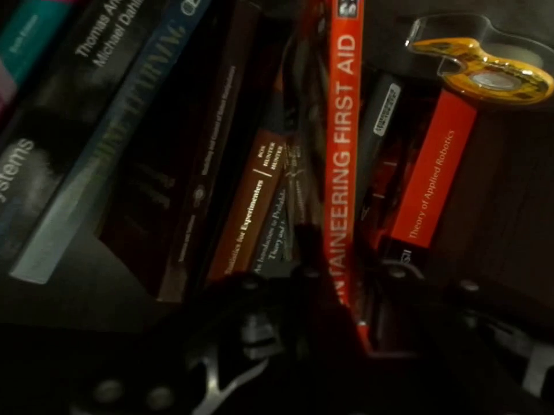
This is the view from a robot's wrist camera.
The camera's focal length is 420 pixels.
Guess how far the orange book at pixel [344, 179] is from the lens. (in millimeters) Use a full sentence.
In camera coordinates, the orange book at pixel [344, 179] has a depth of 139 mm.
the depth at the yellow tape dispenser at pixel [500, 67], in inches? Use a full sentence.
In this image, the depth of the yellow tape dispenser at pixel [500, 67] is roughly 9.4 in.
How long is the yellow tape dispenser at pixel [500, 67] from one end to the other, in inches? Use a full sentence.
The span of the yellow tape dispenser at pixel [500, 67] along its longest direction is 3.6 in.
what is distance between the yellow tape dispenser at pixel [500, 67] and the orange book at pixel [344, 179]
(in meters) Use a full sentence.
The straight-line distance between the yellow tape dispenser at pixel [500, 67] and the orange book at pixel [344, 179] is 0.165 m.
